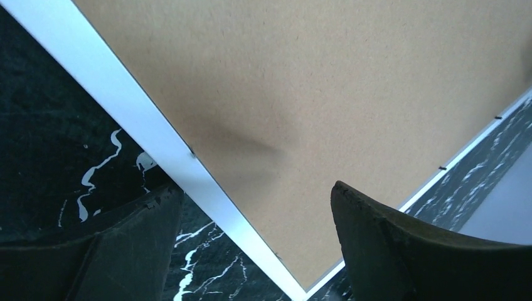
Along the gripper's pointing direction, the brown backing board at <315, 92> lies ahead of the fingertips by 54 millimetres.
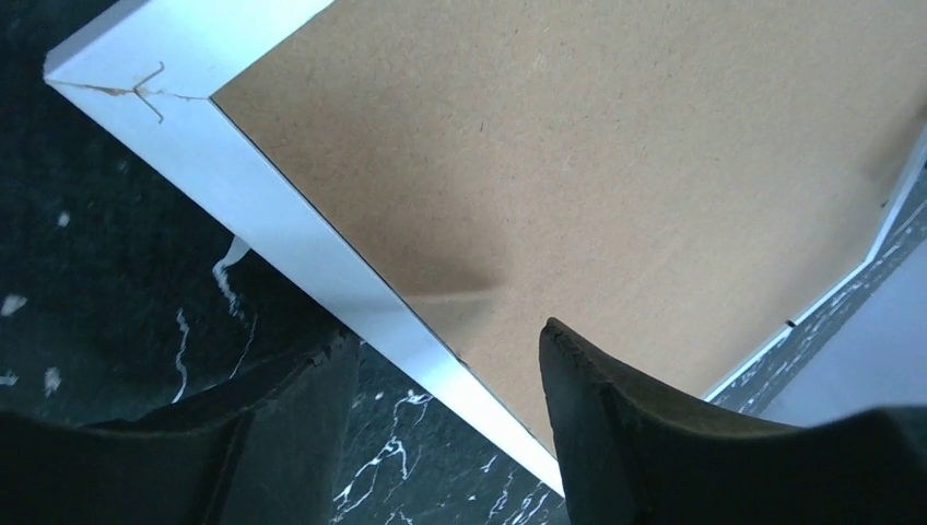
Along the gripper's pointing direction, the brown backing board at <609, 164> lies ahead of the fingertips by 47 millimetres.
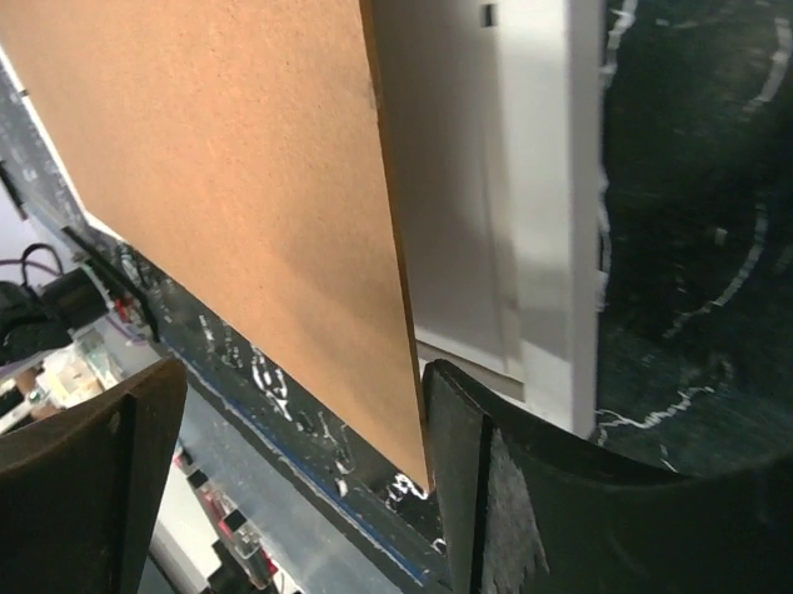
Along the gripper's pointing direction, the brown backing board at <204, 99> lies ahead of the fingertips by 101 millimetres.
